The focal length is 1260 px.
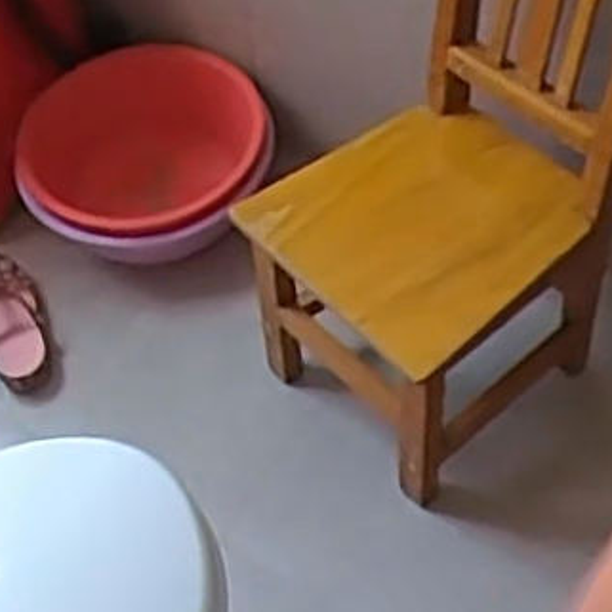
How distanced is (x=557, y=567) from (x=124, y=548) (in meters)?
0.55

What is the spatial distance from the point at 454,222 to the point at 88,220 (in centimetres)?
55.6

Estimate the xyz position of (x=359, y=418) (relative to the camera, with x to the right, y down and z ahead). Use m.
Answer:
(0.068, 0.144, 1.612)

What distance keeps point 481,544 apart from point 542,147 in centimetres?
46.2

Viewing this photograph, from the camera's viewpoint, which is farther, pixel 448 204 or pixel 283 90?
pixel 283 90

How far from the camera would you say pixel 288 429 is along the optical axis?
1.59m

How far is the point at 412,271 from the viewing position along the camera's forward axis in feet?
4.41

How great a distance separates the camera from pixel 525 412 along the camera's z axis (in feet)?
5.14

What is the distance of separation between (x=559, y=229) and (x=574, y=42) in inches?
7.68

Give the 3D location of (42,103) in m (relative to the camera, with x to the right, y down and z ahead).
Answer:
(-0.378, -0.291, 1.792)

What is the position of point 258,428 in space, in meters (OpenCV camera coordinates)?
(-0.060, 0.154, 1.583)

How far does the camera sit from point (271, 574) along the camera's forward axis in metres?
1.44

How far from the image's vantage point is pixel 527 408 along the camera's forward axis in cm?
156.9

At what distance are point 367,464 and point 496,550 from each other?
206 millimetres

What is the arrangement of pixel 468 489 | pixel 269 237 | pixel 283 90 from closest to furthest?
pixel 269 237 < pixel 468 489 < pixel 283 90

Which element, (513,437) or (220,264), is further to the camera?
(220,264)

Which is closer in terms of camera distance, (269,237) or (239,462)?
(269,237)

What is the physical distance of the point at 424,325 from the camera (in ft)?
4.28

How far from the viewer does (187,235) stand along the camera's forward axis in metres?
1.69

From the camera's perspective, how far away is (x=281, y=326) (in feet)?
4.95

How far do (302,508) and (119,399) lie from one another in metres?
0.27

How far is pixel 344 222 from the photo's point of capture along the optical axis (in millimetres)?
1387

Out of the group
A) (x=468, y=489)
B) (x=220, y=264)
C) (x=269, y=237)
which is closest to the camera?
(x=269, y=237)
